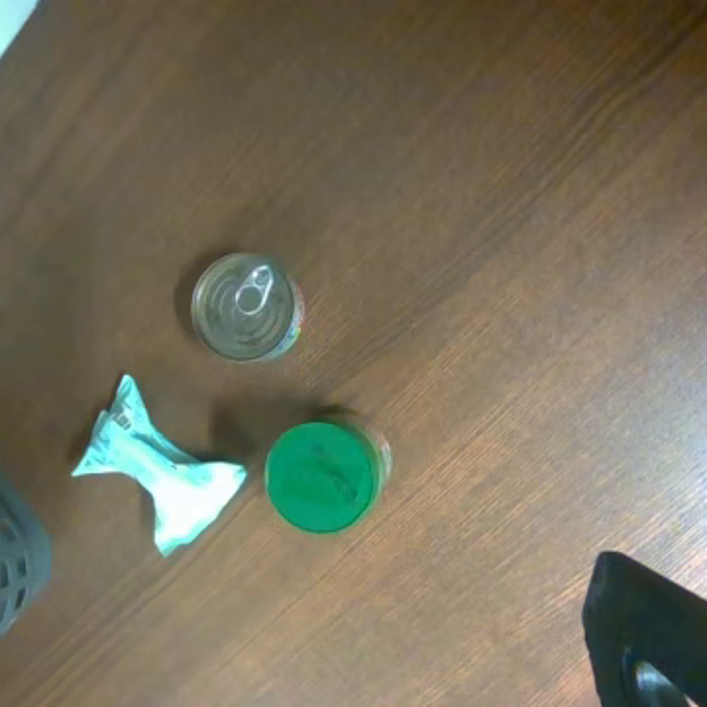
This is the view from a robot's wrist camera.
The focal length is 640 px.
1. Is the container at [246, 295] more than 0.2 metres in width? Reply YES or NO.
NO
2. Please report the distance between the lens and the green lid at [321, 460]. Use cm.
37.2
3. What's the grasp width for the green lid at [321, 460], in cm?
6.7
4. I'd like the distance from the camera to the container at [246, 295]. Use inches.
17.4
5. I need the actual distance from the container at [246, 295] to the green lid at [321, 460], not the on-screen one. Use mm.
132
